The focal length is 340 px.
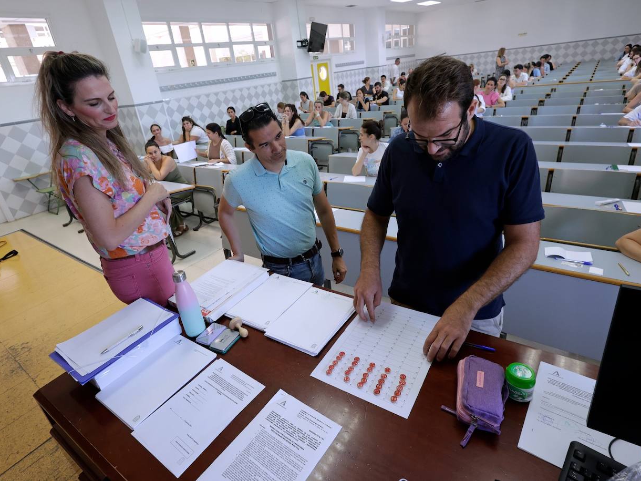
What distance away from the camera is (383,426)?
0.81 meters

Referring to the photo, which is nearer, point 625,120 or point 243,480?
point 243,480

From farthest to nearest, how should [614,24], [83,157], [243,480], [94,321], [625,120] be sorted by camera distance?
1. [614,24]
2. [625,120]
3. [94,321]
4. [83,157]
5. [243,480]

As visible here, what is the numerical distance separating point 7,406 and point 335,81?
38.7 ft

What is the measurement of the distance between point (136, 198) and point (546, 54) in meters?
15.1

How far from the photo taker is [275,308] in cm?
127

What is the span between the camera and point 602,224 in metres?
2.12

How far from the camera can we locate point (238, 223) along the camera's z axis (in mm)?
3377

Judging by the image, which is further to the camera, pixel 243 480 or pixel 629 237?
pixel 629 237

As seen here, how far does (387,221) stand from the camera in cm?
142

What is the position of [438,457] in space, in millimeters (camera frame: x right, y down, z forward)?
(260, 474, 732)

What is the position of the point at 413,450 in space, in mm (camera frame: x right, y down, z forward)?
(209, 470, 753)

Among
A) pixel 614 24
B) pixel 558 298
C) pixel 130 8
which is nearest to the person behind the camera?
pixel 558 298

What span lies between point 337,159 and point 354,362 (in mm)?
3694

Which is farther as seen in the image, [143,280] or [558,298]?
[558,298]

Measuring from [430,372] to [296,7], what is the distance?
34.6 ft

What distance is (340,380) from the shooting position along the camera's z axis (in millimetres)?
950

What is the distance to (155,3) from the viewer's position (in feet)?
23.1

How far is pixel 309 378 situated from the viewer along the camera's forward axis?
970mm

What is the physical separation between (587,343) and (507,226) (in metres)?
1.33

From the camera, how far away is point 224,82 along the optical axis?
8523 millimetres

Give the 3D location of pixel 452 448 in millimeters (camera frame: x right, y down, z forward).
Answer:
(295, 463, 747)

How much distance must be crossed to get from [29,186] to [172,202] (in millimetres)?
3507
